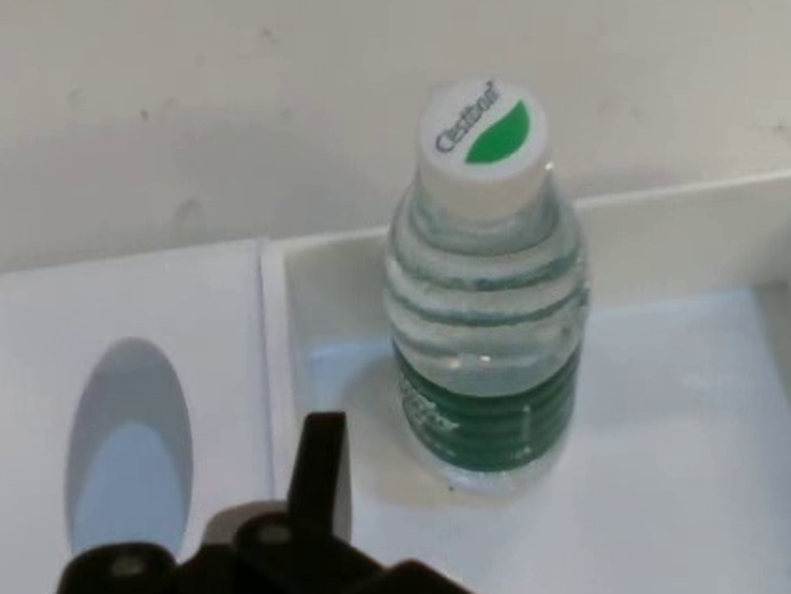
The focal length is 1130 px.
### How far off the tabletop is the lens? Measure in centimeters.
40.2

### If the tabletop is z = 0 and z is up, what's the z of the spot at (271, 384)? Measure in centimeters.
8.1

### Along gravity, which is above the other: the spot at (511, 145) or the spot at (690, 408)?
spot at (511, 145)

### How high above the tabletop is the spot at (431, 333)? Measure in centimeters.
13.0

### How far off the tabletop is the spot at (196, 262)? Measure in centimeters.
8.0

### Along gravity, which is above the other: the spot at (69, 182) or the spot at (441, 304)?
spot at (441, 304)

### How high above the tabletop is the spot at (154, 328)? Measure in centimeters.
7.9

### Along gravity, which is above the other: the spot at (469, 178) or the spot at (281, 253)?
spot at (469, 178)

